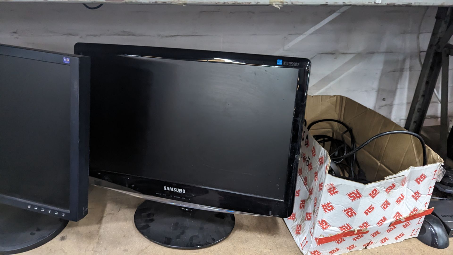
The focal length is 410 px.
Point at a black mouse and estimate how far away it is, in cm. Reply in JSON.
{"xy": [433, 232], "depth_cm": 89.9}
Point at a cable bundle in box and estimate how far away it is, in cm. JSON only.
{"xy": [348, 151], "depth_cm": 102.9}
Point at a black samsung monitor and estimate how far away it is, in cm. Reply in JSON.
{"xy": [198, 125], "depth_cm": 82.2}
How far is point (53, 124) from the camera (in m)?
0.761
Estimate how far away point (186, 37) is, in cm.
107.2
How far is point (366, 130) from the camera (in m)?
1.020
